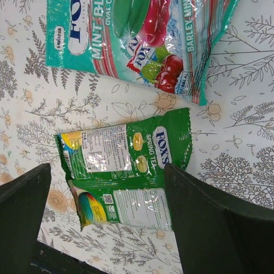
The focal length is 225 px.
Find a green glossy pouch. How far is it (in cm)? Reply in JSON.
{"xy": [125, 151], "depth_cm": 23.6}
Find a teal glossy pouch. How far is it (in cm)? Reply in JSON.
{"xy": [97, 40], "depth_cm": 20.9}
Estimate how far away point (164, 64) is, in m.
0.188
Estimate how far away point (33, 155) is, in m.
0.336
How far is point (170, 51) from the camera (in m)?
0.181
